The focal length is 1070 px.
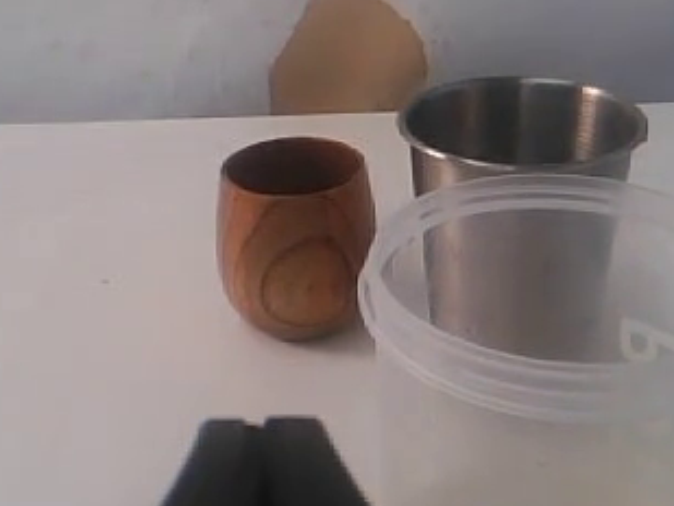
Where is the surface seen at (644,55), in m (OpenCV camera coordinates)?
(0.210, -0.136, 0.756)

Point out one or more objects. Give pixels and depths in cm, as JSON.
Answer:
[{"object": "wooden cup", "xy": [295, 238], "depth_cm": 44.7}, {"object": "frosted cup", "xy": [563, 461], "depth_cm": 23.3}]

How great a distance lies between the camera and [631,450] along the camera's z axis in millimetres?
231

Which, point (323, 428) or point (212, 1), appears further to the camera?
point (212, 1)

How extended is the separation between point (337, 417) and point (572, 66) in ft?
1.35

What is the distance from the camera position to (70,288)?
52.7cm

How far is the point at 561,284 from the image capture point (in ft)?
1.12

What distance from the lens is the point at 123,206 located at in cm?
60.9

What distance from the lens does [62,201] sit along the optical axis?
24.25 inches

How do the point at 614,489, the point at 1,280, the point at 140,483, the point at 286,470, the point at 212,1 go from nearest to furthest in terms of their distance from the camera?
the point at 286,470, the point at 614,489, the point at 140,483, the point at 1,280, the point at 212,1

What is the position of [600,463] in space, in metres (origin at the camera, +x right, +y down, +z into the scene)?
(0.054, 0.043, 0.233)

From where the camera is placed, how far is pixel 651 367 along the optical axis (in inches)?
9.22

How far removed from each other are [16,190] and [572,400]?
476 mm

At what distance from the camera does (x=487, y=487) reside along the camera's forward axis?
9.56 inches

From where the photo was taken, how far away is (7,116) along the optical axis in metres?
0.75

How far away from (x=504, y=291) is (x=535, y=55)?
0.43 m

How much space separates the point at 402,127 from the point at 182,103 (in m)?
0.39

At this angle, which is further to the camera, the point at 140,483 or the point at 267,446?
the point at 140,483
